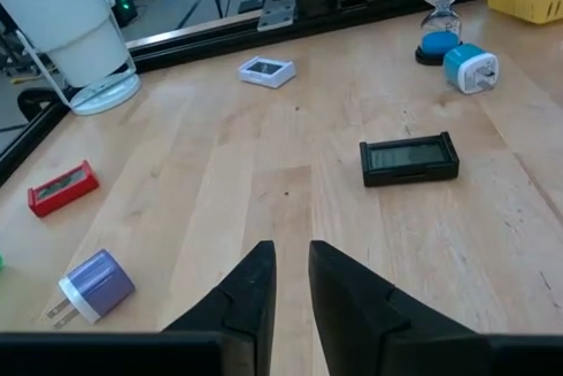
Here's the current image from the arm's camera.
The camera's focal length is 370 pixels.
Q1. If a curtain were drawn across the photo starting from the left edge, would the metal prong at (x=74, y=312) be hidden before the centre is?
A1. yes

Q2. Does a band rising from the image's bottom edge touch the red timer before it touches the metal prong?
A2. no

